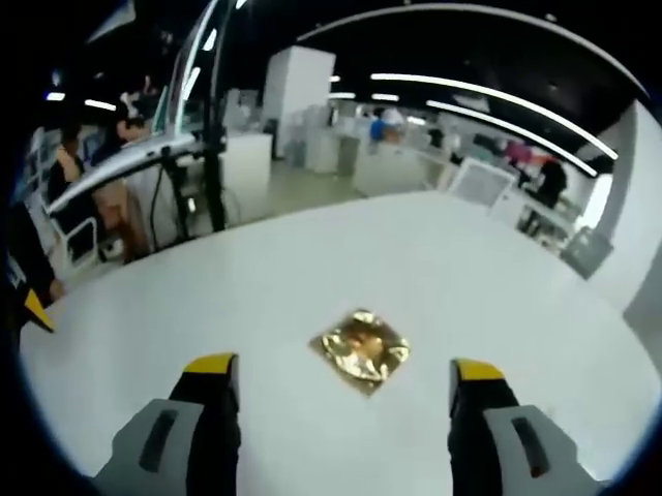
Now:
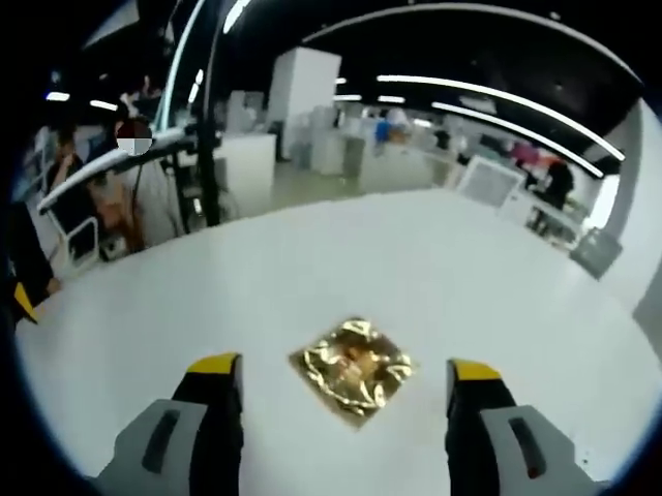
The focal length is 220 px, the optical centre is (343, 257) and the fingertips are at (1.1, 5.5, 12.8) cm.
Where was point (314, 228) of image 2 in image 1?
[319, 231]
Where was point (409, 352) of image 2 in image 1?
[406, 337]
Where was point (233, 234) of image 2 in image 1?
[242, 237]
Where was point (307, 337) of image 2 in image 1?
[324, 325]
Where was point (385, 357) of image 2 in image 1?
[387, 340]
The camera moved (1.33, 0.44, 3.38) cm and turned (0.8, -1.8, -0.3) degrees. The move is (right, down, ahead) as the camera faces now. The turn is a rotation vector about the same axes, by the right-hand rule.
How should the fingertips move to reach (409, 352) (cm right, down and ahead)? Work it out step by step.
In image 1: (406, 337)
Lens distortion: too large to triangulate
Depth: about 14.3 cm
Right of the camera: about 4.7 cm
Down from the camera: about 6.9 cm
From the fingertips = (right, down, depth) - fingertips = (4.7, 6.9, 14.3) - (1.1, 5.5, 12.8) = (3.6, 1.4, 1.5) cm
If I closed now, would that point be between the fingertips? no
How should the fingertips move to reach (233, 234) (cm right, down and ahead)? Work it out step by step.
In image 1: (242, 237)
Lens distortion: too large to triangulate
Depth: about 24.8 cm
Right of the camera: about -13.8 cm
Down from the camera: about -3.0 cm
From the fingertips = (right, down, depth) - fingertips = (-13.8, -3.0, 24.8) - (1.1, 5.5, 12.8) = (-14.9, -8.5, 12.0) cm
If I closed now, would that point be between the fingertips? no
